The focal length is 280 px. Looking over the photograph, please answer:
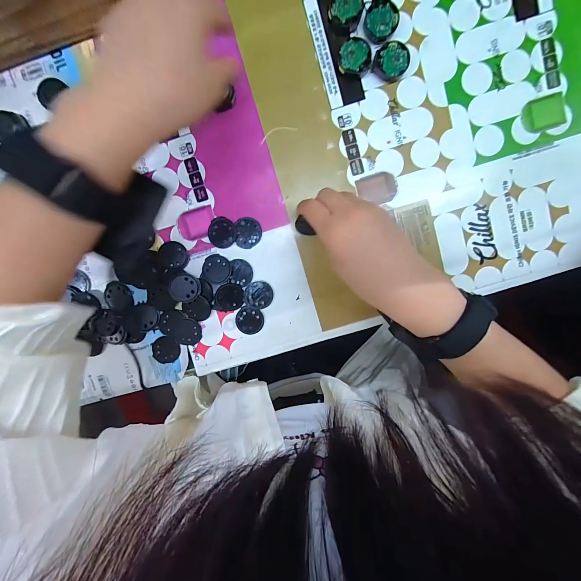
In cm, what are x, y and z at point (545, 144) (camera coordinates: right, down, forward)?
(24.2, -13.9, 26.6)

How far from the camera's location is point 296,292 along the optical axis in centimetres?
29.2

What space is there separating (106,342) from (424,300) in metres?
0.316

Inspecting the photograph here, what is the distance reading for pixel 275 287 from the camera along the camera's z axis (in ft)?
0.954

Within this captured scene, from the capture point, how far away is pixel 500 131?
26.6 cm

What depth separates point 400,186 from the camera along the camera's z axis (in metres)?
0.276

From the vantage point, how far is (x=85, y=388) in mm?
311

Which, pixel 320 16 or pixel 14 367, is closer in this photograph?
pixel 14 367

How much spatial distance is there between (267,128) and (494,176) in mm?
225

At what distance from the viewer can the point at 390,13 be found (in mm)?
247

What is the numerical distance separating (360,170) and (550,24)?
209 mm

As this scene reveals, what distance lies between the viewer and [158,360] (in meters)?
0.302

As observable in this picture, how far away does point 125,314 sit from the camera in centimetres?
29.6

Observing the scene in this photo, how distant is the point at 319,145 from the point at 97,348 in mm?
313

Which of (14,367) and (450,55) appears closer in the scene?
(14,367)

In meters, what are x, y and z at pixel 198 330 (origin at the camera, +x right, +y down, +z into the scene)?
(-0.098, 0.042, 0.299)

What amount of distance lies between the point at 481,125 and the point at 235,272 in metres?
0.276

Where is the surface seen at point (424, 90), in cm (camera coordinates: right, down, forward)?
(12.7, -18.9, 26.4)

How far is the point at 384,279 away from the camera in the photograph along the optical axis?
20.9 centimetres

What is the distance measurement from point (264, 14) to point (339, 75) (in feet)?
0.301
